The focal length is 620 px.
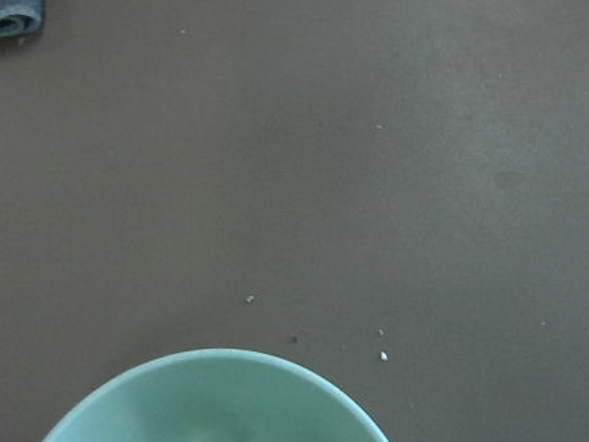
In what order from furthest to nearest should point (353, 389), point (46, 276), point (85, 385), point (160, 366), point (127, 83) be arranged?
point (127, 83) > point (46, 276) > point (85, 385) > point (353, 389) > point (160, 366)

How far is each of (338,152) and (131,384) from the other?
13.3 centimetres

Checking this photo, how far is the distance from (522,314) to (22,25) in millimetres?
286

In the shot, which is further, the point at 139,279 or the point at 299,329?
the point at 139,279

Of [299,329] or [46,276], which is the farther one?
[46,276]

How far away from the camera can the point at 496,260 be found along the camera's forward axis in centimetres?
24.9

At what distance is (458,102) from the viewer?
0.911 ft

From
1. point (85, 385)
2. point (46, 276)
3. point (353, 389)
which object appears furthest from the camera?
point (46, 276)

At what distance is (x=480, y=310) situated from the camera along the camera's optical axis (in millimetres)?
243

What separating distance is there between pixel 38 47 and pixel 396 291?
0.226 m

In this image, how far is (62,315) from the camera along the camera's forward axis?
28.2 cm

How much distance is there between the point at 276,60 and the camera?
306 millimetres

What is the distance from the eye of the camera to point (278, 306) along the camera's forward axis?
26.2cm

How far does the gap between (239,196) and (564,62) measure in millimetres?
157

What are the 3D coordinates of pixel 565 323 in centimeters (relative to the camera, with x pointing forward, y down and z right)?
(23.4, 4.0, 10.5)

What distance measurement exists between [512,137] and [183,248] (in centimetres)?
15.2

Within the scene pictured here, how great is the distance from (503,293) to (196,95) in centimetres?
17.1

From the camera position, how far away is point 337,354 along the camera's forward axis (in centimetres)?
25.0

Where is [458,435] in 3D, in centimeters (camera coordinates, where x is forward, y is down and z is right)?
(22.9, 8.1, 6.2)

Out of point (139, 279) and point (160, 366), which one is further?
point (139, 279)

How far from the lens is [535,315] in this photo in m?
0.238

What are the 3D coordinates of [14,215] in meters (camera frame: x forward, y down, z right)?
(0.305, -0.002, -0.131)

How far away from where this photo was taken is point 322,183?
0.911 ft
